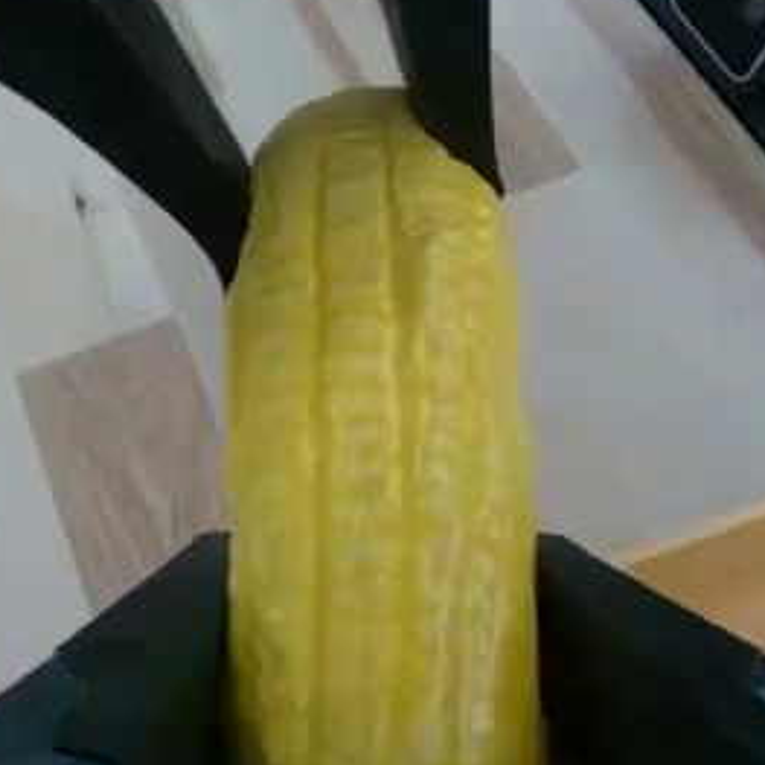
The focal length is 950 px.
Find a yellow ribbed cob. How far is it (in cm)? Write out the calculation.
Pixel: (379, 440)
Endpoints: (233, 517), (529, 509)
Apparent size = sqrt((529 - 233)^2 + (517 - 509)^2) = 296 px
Physical size ≈ 2.9 cm
Distance from the camera = focal length * physical size / apparent size = 950 * 2.9 / 296 = 9.3 cm
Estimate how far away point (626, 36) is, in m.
0.308
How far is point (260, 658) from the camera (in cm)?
8.5
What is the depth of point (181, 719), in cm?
7.0
